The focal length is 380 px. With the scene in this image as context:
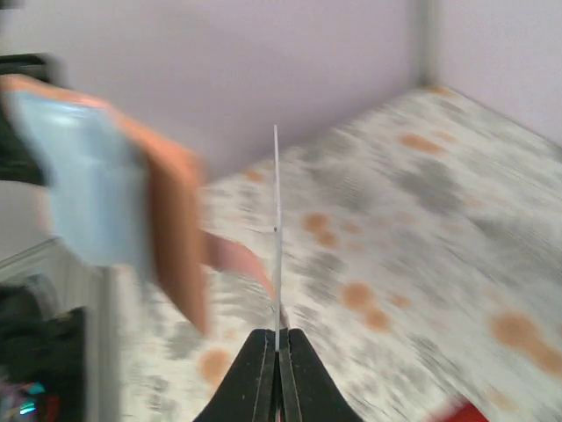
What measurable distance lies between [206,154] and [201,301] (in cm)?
55.7

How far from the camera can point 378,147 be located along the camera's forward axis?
0.668m

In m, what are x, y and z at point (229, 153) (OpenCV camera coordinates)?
(-0.101, -0.112, 0.736)

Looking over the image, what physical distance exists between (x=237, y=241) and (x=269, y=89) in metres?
0.289

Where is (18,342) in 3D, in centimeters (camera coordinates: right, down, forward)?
(-28.7, 14.3, 40.2)

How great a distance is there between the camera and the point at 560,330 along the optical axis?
38.8 cm

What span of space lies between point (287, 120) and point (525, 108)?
401mm

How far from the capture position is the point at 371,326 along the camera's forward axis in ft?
1.451

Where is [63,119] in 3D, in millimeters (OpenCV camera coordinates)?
(-109, -46, 186)

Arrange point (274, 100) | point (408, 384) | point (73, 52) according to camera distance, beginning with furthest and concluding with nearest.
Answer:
point (274, 100)
point (73, 52)
point (408, 384)

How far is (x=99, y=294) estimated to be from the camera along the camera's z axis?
1.923ft

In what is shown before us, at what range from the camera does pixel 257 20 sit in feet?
2.009

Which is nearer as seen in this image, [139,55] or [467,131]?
[139,55]

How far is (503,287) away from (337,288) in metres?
0.192

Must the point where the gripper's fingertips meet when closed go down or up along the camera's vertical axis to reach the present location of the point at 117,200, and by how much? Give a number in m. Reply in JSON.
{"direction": "up", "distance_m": 0.041}

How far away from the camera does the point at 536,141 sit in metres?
0.581

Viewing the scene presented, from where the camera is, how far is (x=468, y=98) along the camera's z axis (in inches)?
27.62

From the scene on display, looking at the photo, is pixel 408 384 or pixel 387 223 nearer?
pixel 408 384

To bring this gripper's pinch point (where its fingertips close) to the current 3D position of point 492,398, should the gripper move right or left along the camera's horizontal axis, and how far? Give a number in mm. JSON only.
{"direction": "right", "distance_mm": 203}

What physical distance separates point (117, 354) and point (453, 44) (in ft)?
2.483

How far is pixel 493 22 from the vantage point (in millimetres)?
590

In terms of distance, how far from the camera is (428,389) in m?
0.381

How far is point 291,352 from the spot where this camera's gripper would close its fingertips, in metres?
0.020

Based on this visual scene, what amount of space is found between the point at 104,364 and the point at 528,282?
53.8 cm

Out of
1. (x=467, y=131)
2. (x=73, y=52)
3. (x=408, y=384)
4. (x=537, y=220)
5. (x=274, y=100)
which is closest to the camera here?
(x=408, y=384)

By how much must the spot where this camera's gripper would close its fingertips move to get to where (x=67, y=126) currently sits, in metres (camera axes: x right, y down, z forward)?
(-0.108, -0.077, 0.092)
